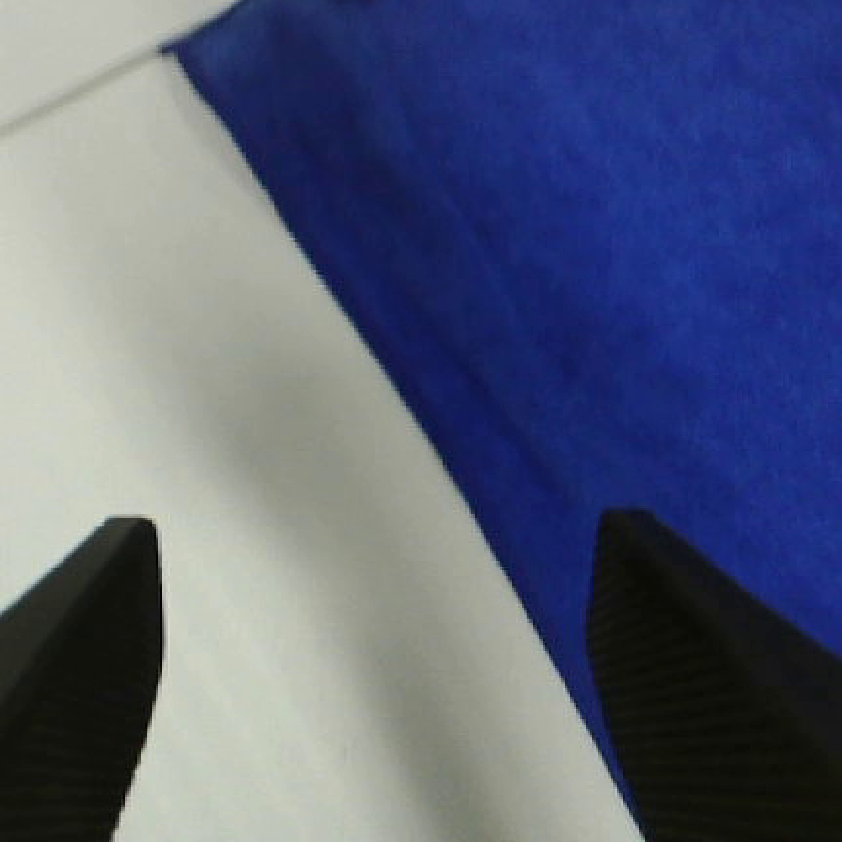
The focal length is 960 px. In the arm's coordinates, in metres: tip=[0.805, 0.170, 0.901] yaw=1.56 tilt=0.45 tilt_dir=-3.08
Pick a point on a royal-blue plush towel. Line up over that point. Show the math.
Royal-blue plush towel: pixel (637, 176)
Spot straight below the gripper: (377, 483)
Gap right in the image: about 0.079 m
Gap up in the image: about 0.096 m
Image right, in the arm's axes = (cos(yaw), sin(yaw)) = (cos(1.56), sin(1.56)) = (0.011, 1.000)
Image up, in the arm's axes = (-sin(yaw), cos(yaw)) = (-1.000, 0.011)
Move = gap right * image right + gap up * image up = 0.079 * (0.011, 1.000) + 0.096 * (-1.000, 0.011) = (-0.095, 0.080) m
Goal = tip + move = (0.805, 0.170) + (-0.095, 0.080) = (0.710, 0.250) m
Distance to move = sqrt((-0.095)^2 + 0.080^2) = 0.124 m
Lined up before moving (within 0.02 m)? 0.124 >= 0.02, so no
